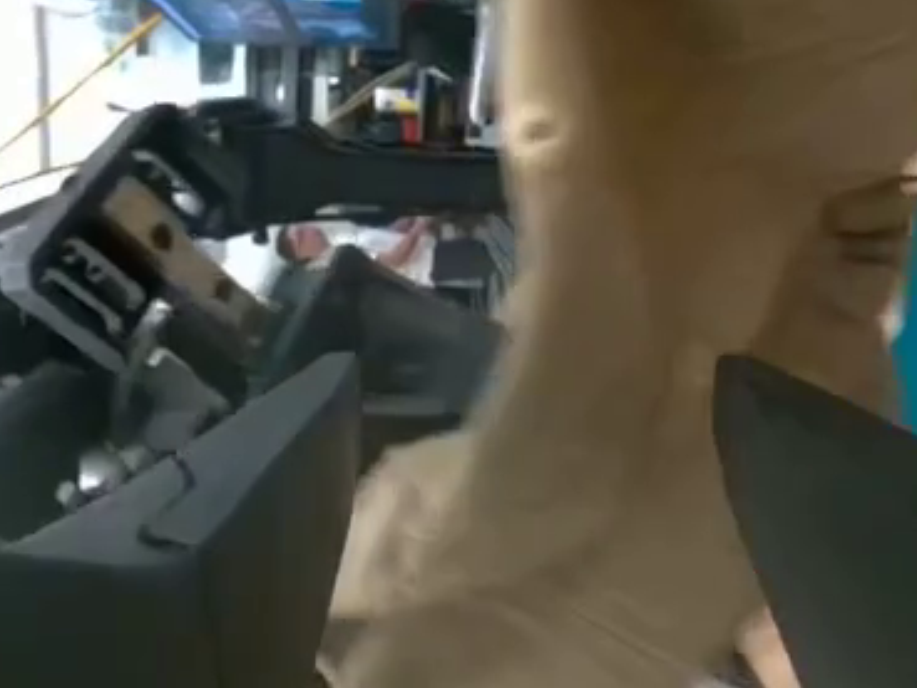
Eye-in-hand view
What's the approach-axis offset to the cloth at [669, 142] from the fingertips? 1.7 in
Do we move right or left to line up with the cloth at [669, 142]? Right
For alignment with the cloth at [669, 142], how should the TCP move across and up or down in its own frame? 1.0 in right and 1.0 in up
